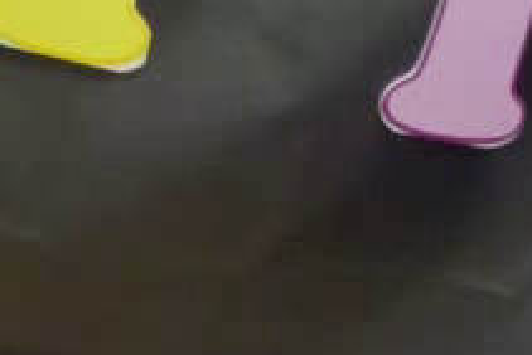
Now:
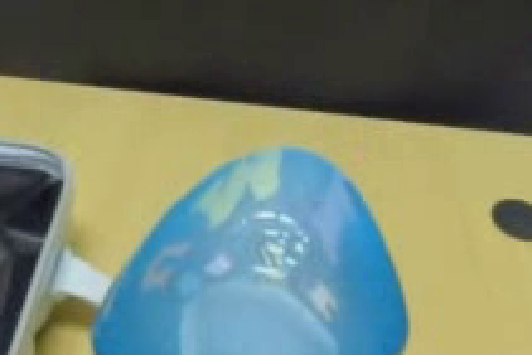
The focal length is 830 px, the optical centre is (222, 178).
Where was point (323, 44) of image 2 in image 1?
[108, 338]
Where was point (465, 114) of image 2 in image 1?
out of view
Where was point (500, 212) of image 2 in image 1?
out of view
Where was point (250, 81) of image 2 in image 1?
out of view
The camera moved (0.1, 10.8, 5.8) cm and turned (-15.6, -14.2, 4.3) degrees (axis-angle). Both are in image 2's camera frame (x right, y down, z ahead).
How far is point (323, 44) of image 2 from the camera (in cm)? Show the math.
Match in image 1: (108, 338)
Lens distortion: too large to triangulate
Estimated depth ≈ 81.8 cm
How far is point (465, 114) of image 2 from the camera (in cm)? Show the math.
Match in image 1: out of view, so can't triangulate
Estimated depth ≈ 85.8 cm
